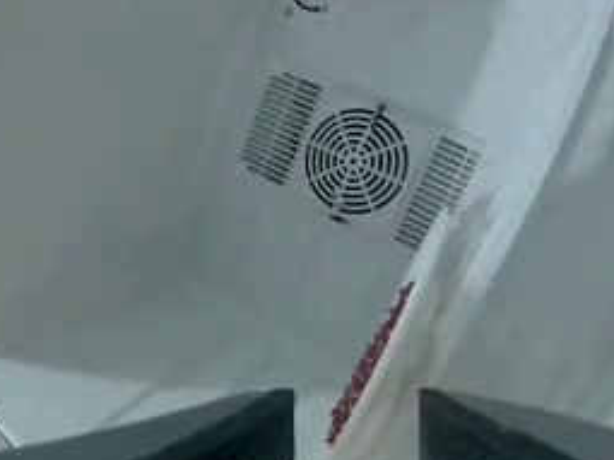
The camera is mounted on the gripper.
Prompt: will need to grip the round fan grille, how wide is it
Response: 8.0cm

